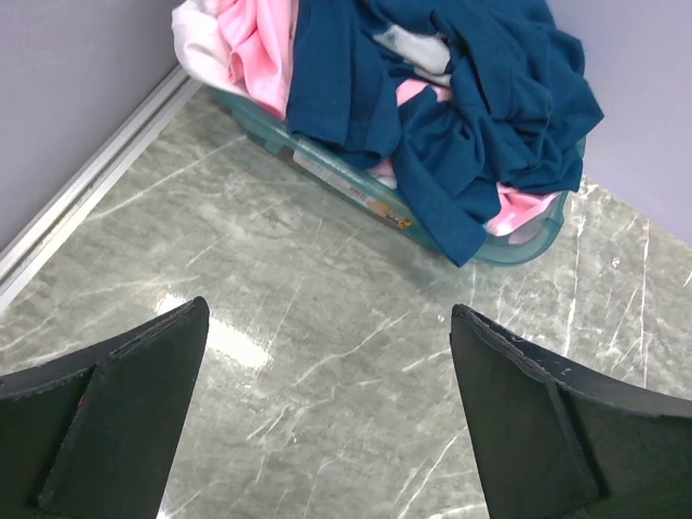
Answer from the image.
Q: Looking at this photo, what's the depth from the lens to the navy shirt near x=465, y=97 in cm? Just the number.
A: 33.4
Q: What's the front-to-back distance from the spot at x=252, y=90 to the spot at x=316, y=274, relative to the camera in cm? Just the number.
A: 9.0
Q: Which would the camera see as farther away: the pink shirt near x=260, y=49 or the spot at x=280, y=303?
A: spot at x=280, y=303
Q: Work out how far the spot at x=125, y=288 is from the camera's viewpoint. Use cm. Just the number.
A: 35.0
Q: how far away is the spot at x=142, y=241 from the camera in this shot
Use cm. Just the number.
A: 36.4
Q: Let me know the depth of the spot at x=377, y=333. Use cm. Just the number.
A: 40.0
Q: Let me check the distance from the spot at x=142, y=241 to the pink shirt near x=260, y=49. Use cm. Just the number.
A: 18.7
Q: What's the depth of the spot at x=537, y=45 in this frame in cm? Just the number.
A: 35.7
